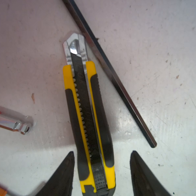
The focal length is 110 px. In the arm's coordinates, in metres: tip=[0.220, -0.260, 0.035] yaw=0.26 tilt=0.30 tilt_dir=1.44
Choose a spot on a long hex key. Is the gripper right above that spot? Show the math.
Long hex key: pixel (113, 76)
Spot straight below the gripper: (98, 149)
Offset right in the picture ≈ 0.015 m
Offset up in the picture ≈ 0.065 m
Picture right, in the arm's axes = (cos(yaw), sin(yaw)) = (cos(0.26), sin(0.26)) = (0.966, 0.257)
Picture up, in the arm's axes = (-sin(yaw), cos(yaw)) = (-0.257, 0.966)
Move = offset right × picture right + offset up × picture up = 0.015 × (0.966, 0.257) + 0.065 × (-0.257, 0.966) = (-0.002, 0.067) m
New position = tip + move = (0.220, -0.260) + (-0.002, 0.067) = (0.218, -0.193) m
Distance to move = √((-0.002)² + 0.067²) = 0.067 m
Lined up (within 0.02 m)? 0.067 ≥ 0.02, so no
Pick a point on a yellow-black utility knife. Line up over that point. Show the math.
Yellow-black utility knife: pixel (87, 110)
Spot straight below the gripper: (98, 149)
Offset right in the picture ≈ -0.010 m
Offset up in the picture ≈ 0.037 m
Picture right, in the arm's axes = (cos(yaw), sin(yaw)) = (cos(0.26), sin(0.26)) = (0.966, 0.257)
Picture up, in the arm's axes = (-sin(yaw), cos(yaw)) = (-0.257, 0.966)
Move = offset right × picture right + offset up × picture up = -0.010 × (0.966, 0.257) + 0.037 × (-0.257, 0.966) = (-0.019, 0.033) m
New position = tip + move = (0.220, -0.260) + (-0.019, 0.033) = (0.201, -0.227) m
Distance to move = √((-0.019)² + 0.033²) = 0.038 m
Already lined up (within 0.02 m)? 0.038 ≥ 0.02, so no
